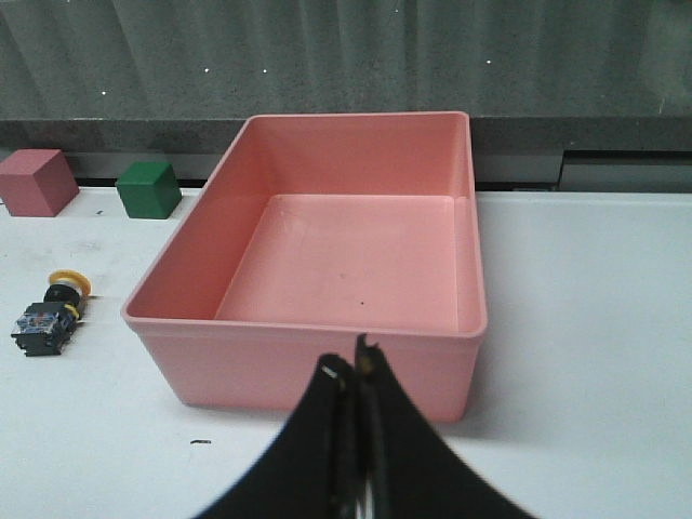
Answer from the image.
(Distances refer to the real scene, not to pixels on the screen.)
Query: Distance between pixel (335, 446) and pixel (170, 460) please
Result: Roughly 348 millimeters in a straight line.
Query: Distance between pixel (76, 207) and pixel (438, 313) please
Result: Roughly 471 millimeters in a straight line.
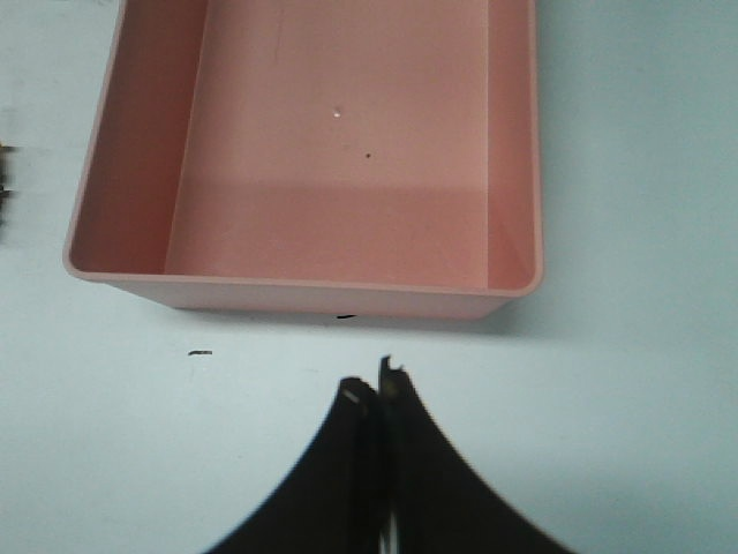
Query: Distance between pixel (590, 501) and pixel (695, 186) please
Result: Roughly 223 millimeters in a straight line.
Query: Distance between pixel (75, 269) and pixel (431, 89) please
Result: Roughly 272 millimeters in a straight line.
